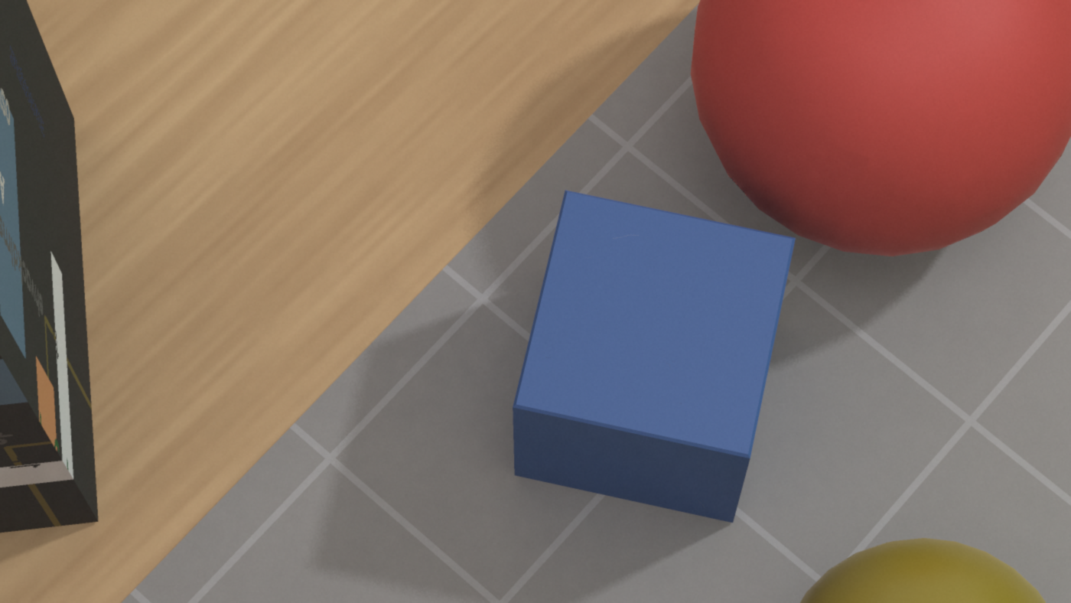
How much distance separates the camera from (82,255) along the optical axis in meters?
0.549

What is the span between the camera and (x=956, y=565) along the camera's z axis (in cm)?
47.5

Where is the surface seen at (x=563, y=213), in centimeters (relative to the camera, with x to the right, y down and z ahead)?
(0.5, -1.7, 50.3)

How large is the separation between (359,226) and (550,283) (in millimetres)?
70

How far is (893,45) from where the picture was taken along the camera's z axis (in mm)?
487

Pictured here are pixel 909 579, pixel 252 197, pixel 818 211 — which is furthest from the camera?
pixel 252 197

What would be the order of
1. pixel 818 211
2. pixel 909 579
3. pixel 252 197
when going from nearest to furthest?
pixel 909 579
pixel 818 211
pixel 252 197

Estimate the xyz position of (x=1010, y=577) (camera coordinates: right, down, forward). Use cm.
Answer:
(8.9, 5.2, 47.8)

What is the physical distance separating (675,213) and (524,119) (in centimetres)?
7.0

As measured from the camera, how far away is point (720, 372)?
0.492 meters

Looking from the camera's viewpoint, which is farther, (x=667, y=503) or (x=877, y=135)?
(x=667, y=503)

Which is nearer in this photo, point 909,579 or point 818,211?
point 909,579

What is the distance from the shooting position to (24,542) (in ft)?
1.734

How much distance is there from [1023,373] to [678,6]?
0.112 meters

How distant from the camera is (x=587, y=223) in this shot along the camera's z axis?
502 mm

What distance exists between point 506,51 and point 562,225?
0.256 ft

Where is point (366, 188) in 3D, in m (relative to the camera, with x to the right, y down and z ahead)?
(-0.037, -0.025, 0.556)

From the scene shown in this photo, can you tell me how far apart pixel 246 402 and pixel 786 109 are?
132 mm

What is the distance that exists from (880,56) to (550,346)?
8.4 centimetres

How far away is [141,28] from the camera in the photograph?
57.0 centimetres

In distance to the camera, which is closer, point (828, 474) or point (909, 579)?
point (909, 579)

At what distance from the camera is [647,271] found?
0.499 m

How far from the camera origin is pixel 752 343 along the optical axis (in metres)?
0.494
